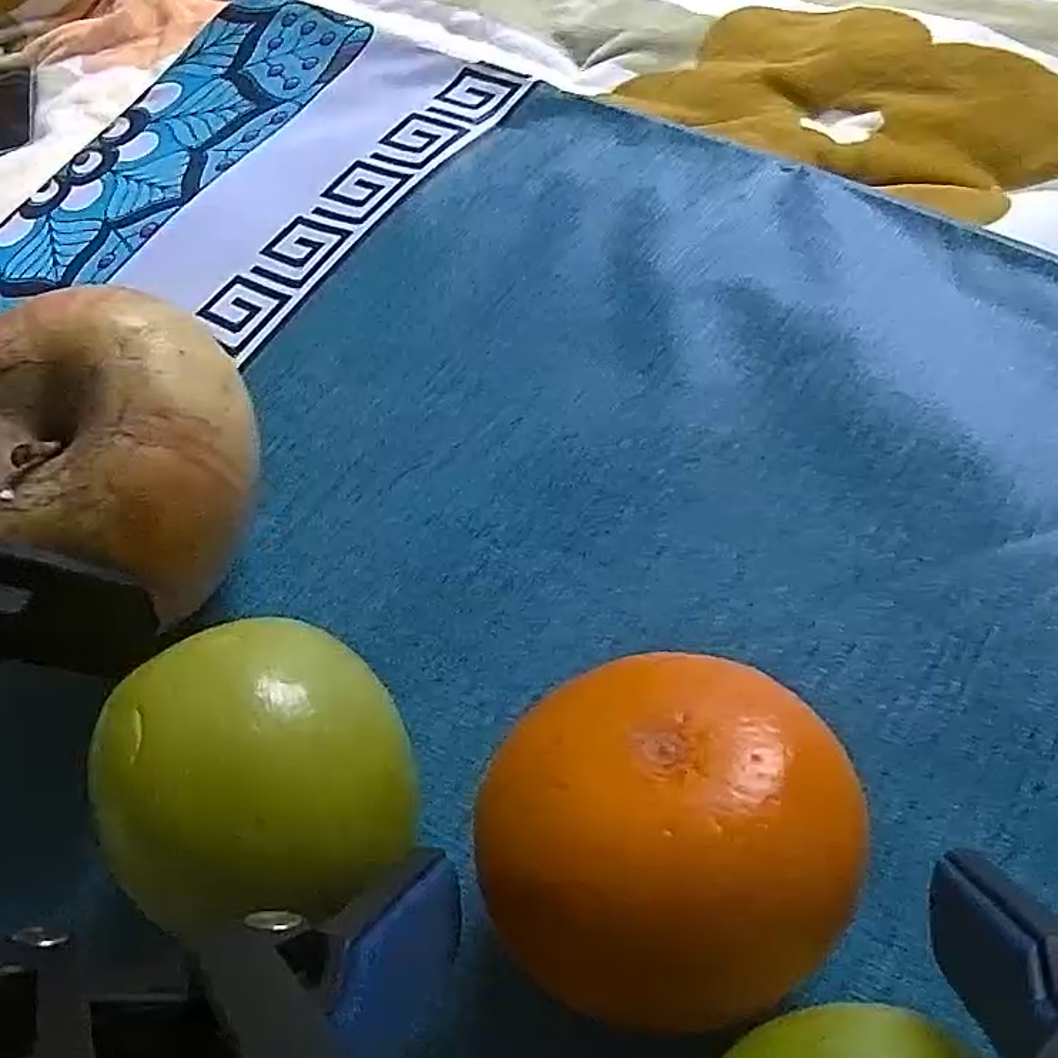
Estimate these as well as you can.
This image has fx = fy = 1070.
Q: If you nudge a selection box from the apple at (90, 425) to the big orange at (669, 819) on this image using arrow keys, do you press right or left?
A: right
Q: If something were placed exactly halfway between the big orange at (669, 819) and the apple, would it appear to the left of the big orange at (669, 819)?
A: yes
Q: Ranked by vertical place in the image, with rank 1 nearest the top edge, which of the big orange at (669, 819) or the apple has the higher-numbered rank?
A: the big orange
